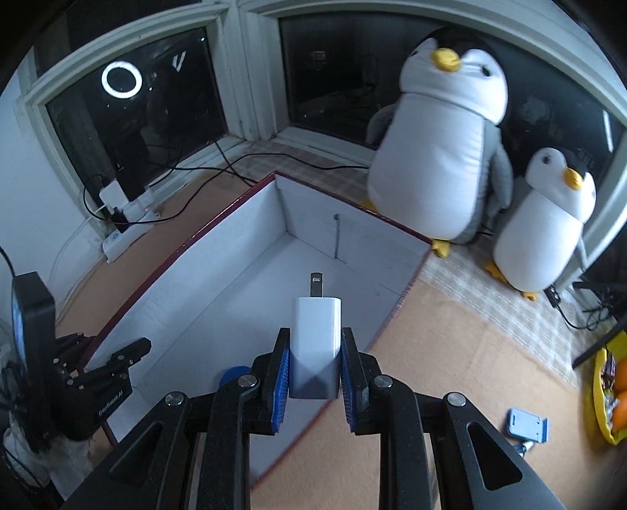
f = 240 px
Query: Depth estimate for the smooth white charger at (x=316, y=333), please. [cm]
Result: about 10.2 cm
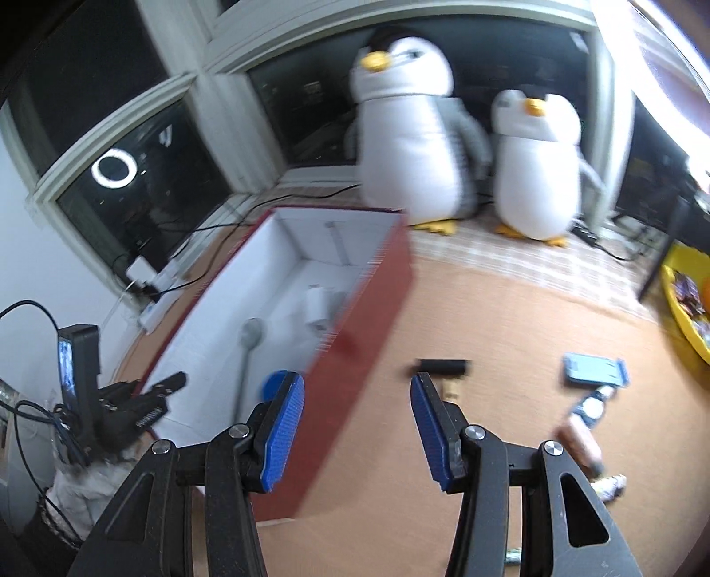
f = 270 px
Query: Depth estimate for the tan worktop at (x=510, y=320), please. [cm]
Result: about 26.6 cm
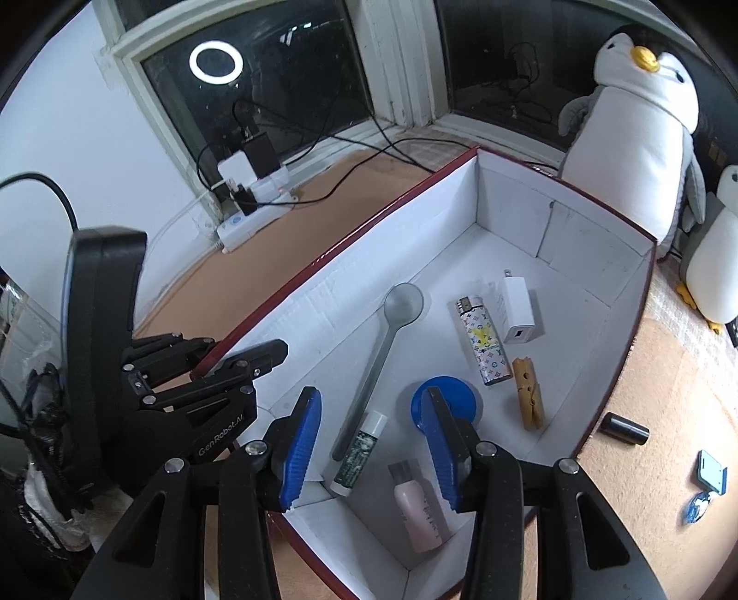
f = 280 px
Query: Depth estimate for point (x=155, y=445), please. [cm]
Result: about 8.2 cm
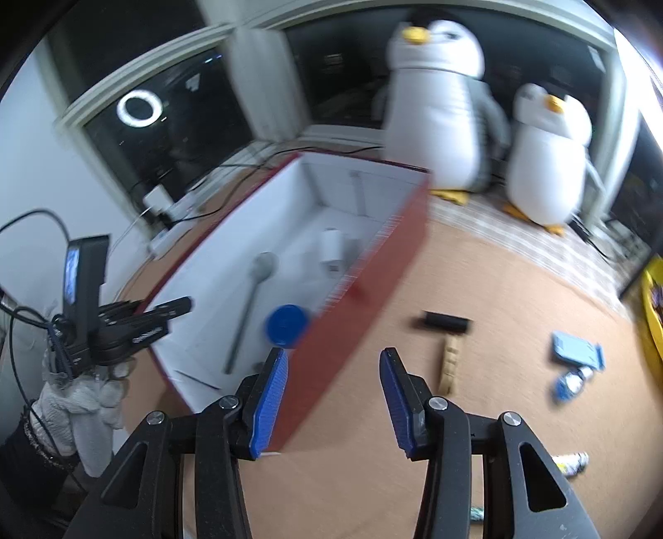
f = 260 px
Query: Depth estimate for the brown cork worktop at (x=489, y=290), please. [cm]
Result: about 25.4 cm
